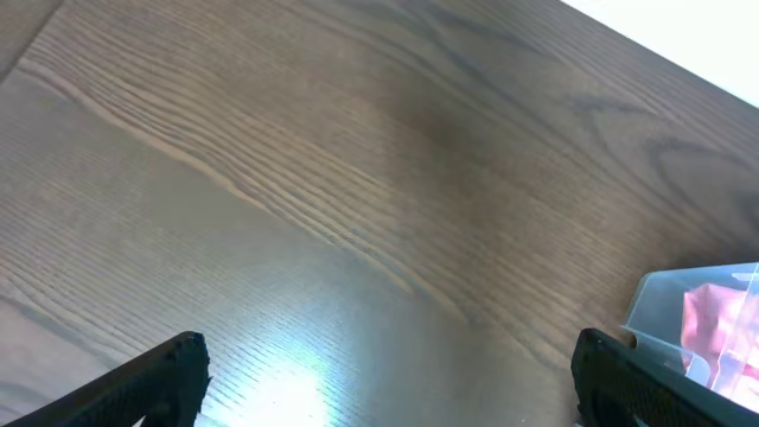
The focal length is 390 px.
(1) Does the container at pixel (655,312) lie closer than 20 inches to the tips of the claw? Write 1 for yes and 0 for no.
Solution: 1
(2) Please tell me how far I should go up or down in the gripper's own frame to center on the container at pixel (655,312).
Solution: down 6.9 inches
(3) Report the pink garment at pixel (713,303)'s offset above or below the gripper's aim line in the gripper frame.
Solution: down 5.5 inches
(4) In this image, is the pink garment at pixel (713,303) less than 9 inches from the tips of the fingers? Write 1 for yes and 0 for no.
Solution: 0
